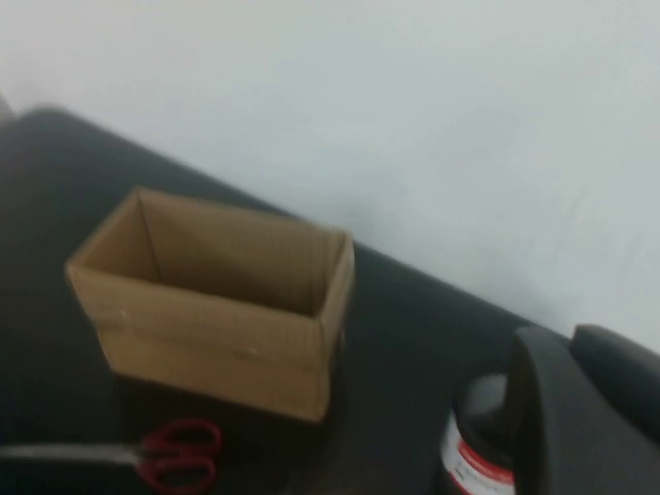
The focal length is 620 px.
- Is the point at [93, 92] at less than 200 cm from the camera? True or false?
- true
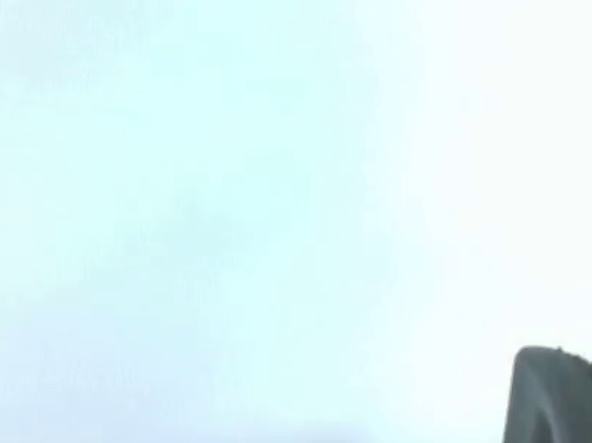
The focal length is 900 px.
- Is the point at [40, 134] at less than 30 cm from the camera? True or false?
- false
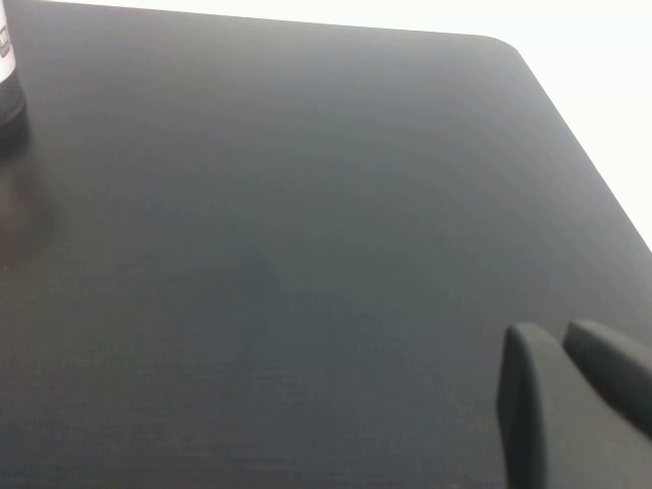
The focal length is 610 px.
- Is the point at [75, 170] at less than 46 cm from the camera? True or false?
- true
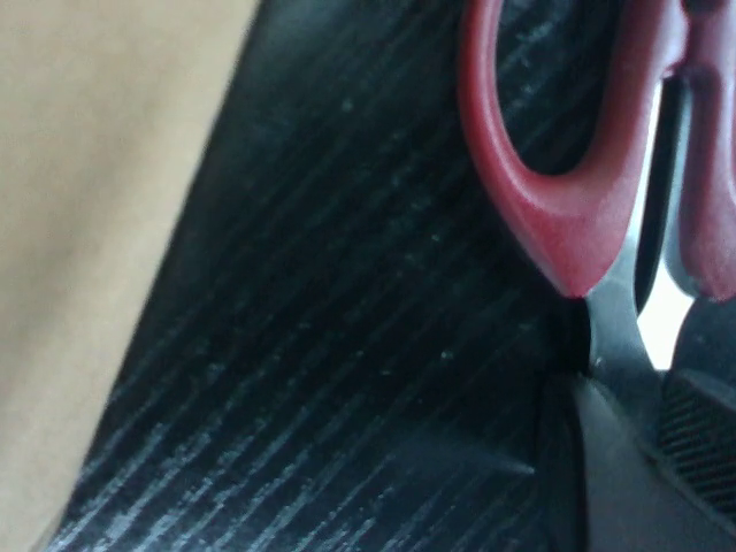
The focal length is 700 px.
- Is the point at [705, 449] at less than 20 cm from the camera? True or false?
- true
